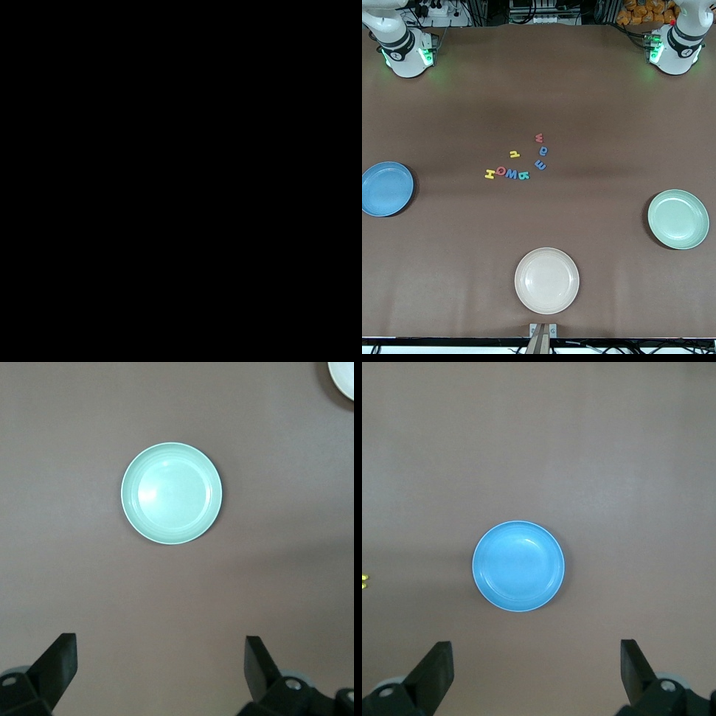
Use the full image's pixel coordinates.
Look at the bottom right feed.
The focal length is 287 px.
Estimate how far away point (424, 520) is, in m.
0.63
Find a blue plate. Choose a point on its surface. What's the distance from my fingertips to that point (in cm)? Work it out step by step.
Where the fingertips would meet: pixel (537, 644), depth ≈ 16.4 cm
Blue plate: pixel (517, 566), depth ≈ 63.1 cm
Forward = object depth − fingertip depth = 63.1 − 16.4 = 46.7 cm
Right of the fingertips ≈ -7.5 cm
Down from the fingertips ≈ -0.1 cm
Distance = √(forward² + right² + down²) = √(46.7² + (-7.5)² + (-0.1)²) = 47.3 cm
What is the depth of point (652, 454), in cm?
62.0
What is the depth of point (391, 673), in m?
0.65
